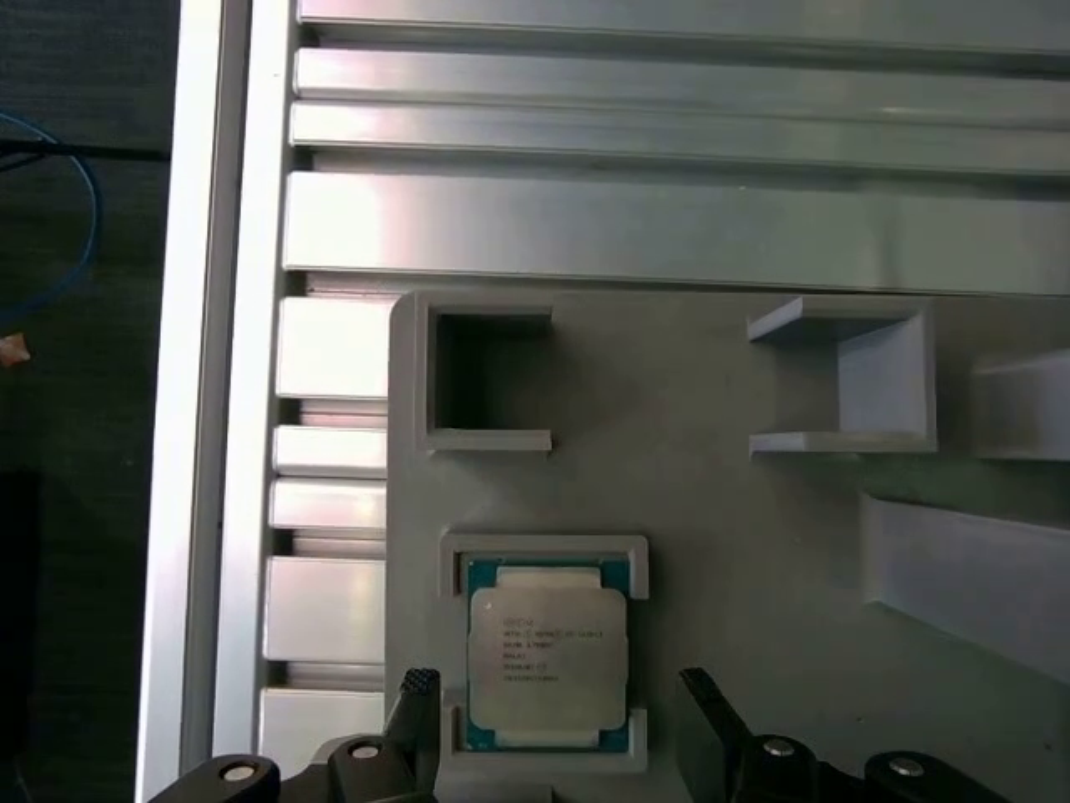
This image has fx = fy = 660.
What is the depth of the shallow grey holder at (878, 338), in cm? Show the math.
True size ≈ 3.8 cm
Opposite edges: (840, 297), (844, 451)
Size in pixels = √((844 - 840)² + (451 - 297)²) = 154 px
Distance = focal length · true size / size in pixels = 660 · 3.8 / 154 = 16.3 cm
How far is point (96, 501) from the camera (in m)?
1.044
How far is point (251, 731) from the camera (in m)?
0.199
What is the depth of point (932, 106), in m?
0.208
